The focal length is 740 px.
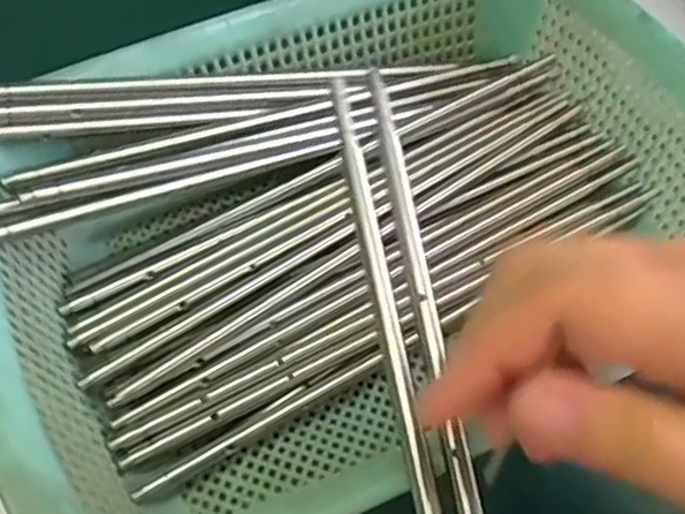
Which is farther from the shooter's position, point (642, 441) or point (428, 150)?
point (428, 150)

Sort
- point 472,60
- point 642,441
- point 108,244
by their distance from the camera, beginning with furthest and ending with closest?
1. point 472,60
2. point 108,244
3. point 642,441

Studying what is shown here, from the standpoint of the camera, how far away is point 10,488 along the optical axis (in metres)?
0.23

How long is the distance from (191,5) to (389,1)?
446 millimetres

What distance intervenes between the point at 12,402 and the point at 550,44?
28.7 cm

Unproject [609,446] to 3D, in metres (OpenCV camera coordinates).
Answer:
(0.058, 0.041, 0.158)

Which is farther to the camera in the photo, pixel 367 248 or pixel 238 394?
pixel 238 394

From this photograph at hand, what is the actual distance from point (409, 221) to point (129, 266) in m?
0.14

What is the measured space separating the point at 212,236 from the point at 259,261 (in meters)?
0.03

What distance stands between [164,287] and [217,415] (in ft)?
0.20

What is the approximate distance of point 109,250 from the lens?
1.169 ft

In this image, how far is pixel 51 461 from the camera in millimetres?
238

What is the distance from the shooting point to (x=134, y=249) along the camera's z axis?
35.7cm

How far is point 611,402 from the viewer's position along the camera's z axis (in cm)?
15.8

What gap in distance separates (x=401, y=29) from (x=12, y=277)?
21.1 centimetres

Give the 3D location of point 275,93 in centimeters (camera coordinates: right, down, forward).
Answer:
(-3.1, -7.5, 34.6)

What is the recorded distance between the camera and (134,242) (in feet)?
1.18

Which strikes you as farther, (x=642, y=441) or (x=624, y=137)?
(x=624, y=137)

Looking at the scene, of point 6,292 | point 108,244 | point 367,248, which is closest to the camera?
point 367,248

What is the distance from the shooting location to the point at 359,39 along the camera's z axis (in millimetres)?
365

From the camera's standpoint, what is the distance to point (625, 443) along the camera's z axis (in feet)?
0.52

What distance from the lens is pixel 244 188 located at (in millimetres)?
377

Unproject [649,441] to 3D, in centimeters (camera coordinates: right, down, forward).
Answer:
(6.6, 4.0, 15.6)
